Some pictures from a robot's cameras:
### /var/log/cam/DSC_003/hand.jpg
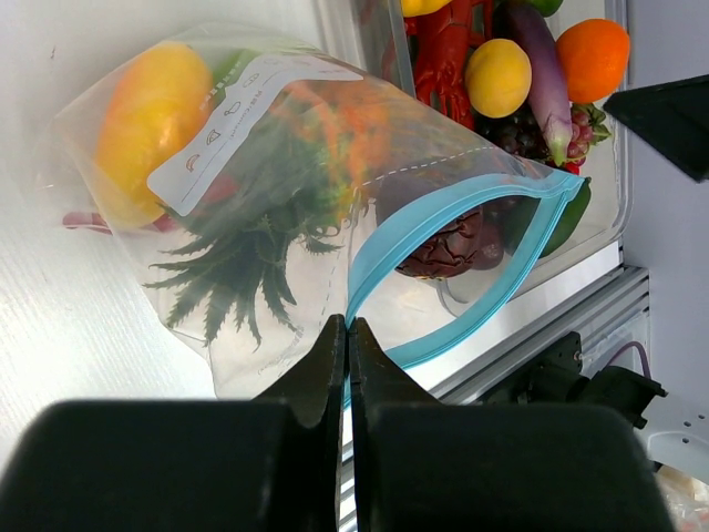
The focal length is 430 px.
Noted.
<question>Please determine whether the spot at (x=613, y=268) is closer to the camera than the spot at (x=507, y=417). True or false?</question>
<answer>False.</answer>
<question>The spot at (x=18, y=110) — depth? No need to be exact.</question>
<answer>27 centimeters.</answer>
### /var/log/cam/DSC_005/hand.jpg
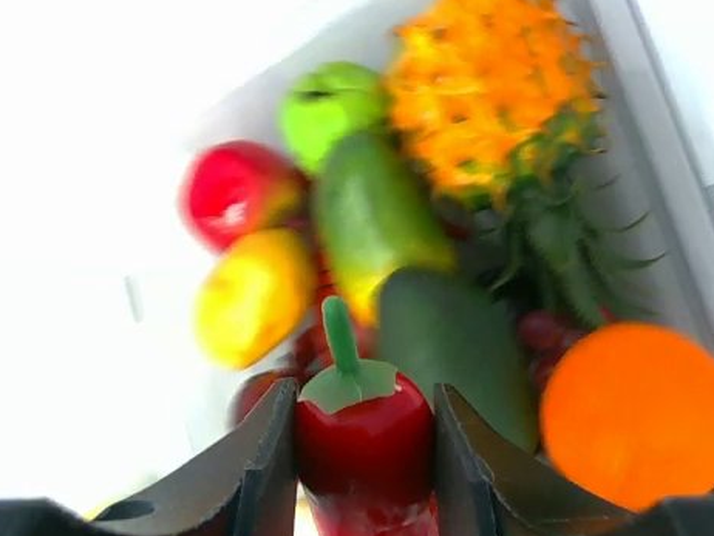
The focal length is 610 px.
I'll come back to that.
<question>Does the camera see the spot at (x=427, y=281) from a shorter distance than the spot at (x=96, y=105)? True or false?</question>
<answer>True.</answer>
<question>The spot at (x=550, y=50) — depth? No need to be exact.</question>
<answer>27 centimeters.</answer>
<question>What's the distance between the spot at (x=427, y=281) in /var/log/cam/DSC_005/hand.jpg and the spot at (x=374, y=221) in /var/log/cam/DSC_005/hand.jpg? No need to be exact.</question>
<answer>5 centimeters.</answer>
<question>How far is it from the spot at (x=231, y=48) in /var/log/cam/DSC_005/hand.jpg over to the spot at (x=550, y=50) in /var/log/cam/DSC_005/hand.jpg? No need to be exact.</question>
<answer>18 centimeters.</answer>
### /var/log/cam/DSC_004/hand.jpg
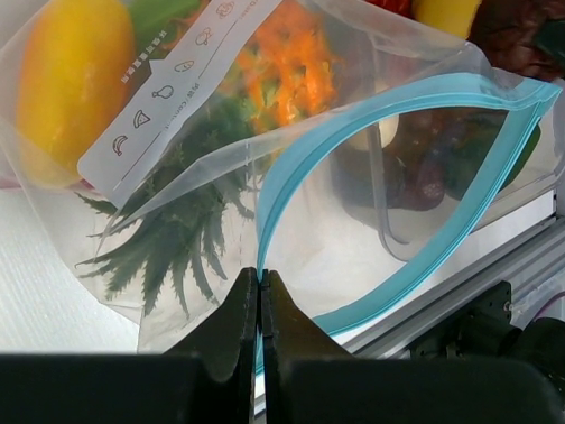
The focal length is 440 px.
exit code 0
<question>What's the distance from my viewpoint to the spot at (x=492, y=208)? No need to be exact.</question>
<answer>43 centimeters.</answer>
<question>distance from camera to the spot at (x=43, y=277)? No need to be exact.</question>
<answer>30 centimeters.</answer>
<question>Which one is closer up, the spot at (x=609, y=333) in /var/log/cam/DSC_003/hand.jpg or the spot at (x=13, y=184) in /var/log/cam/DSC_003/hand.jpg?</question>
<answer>The spot at (x=13, y=184) in /var/log/cam/DSC_003/hand.jpg.</answer>
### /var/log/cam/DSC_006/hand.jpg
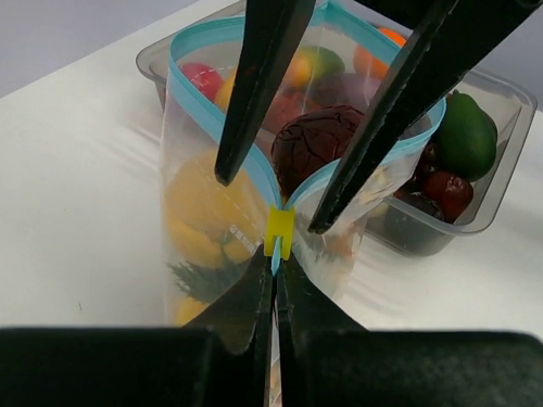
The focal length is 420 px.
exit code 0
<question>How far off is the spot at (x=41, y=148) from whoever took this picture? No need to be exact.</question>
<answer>50 centimeters.</answer>
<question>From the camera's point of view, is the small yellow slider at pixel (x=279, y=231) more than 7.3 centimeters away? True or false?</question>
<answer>True.</answer>
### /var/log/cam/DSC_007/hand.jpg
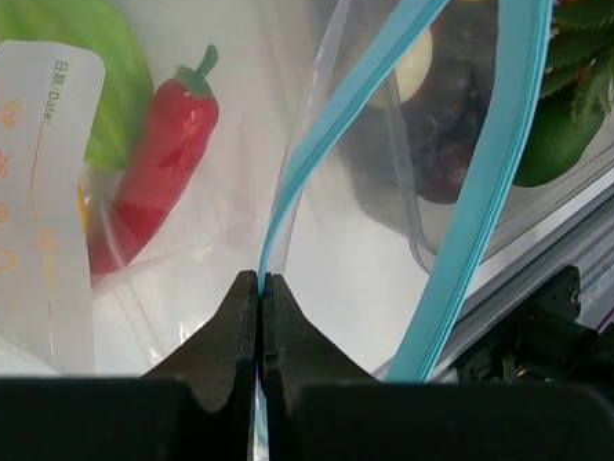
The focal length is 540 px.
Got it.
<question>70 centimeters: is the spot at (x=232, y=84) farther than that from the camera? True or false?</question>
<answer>False.</answer>
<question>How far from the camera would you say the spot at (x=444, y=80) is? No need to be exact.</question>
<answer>37 centimeters.</answer>
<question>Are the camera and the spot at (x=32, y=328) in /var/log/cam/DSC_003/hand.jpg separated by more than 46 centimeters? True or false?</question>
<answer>False.</answer>
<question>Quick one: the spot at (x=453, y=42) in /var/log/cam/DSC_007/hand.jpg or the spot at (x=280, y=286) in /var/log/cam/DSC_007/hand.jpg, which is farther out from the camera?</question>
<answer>The spot at (x=453, y=42) in /var/log/cam/DSC_007/hand.jpg.</answer>
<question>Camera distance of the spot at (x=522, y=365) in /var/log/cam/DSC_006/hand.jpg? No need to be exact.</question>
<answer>3 centimeters.</answer>
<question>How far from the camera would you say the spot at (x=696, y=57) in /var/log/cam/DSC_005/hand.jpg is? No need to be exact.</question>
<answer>24 centimeters.</answer>
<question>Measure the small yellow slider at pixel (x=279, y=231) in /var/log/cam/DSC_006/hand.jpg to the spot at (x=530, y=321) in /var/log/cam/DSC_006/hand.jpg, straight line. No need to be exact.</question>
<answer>40 centimeters.</answer>
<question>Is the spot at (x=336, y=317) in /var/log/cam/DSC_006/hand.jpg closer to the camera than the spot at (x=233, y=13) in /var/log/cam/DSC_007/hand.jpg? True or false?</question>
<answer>True.</answer>
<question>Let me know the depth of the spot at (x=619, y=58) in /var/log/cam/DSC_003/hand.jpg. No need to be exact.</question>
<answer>41 centimeters.</answer>
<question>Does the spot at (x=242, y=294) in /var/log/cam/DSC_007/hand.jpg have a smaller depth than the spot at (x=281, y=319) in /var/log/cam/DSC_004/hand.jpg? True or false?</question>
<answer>False.</answer>
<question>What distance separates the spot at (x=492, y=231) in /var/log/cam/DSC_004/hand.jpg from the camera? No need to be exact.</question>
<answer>59 centimeters.</answer>
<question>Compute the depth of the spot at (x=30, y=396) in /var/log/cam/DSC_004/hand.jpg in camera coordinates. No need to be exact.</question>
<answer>3 centimeters.</answer>
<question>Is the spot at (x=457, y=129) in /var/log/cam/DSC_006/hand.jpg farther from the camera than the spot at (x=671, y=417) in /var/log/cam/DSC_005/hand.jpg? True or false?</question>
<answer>True.</answer>
